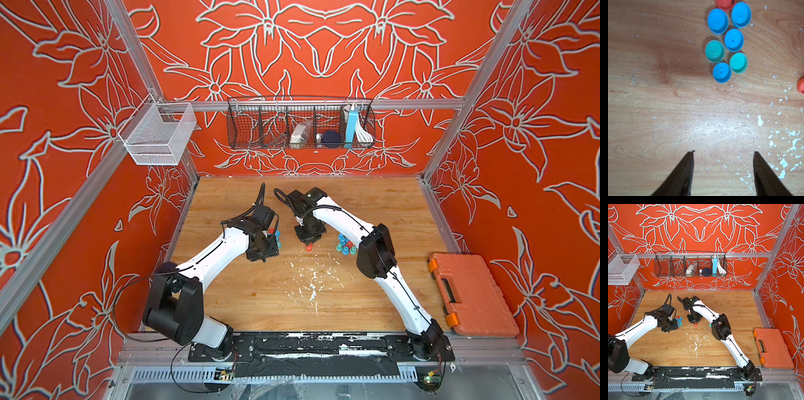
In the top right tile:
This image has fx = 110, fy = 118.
Q1. Report the depth value at the loose caps at (726, 42). Give it in meters.
A1. ~0.146 m

Q2. Report the depth value at point (649, 71). Give it in meters.
A2. ~0.155 m

Q3. Report the depth value at point (777, 116). Give it in meters.
A3. ~0.179 m

Q4. Report the depth value at point (674, 183). Give it in meters.
A4. ~0.069 m

Q5. Report the depth value at point (694, 125). Give it in meters.
A5. ~0.177 m

Q6. Report the depth value at point (793, 34). Give it in meters.
A6. ~0.147 m

